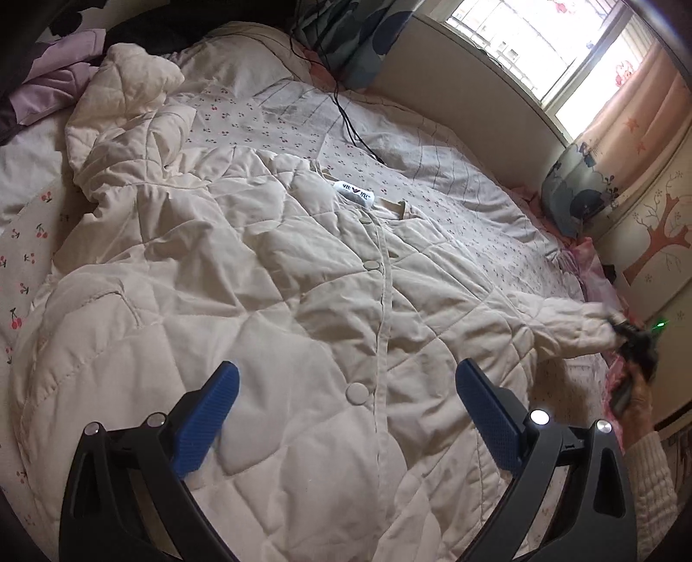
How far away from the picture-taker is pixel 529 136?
30.88 inches

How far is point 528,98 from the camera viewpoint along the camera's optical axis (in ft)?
2.17

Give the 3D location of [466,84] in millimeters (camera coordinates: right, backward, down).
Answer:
(441, -682, -756)

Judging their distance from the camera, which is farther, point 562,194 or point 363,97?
point 562,194

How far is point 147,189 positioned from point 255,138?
296 millimetres

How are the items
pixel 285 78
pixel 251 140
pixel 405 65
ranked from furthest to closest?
pixel 405 65, pixel 285 78, pixel 251 140

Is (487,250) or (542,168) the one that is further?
(542,168)

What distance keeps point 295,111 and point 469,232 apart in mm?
474

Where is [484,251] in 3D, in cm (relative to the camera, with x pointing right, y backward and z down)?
(30.4, -53.0, -8.6)

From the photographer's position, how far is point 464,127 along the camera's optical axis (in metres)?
0.82

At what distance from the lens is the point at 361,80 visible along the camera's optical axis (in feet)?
2.19

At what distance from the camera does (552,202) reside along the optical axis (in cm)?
87.0

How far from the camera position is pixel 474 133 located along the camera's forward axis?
82.8cm

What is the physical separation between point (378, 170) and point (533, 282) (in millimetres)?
492

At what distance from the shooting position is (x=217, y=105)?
14.85 inches

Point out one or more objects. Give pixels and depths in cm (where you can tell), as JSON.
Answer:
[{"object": "window", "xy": [558, 47]}, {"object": "black cable", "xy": [342, 110]}, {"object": "bed", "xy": [268, 116], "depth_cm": 45.7}, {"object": "lilac garment", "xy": [56, 73]}, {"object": "cream quilted coat", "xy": [268, 302]}, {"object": "headboard", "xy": [471, 82], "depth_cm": 67.4}]

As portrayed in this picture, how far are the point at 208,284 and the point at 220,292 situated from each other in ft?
0.04

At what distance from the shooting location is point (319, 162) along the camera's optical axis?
43.2cm
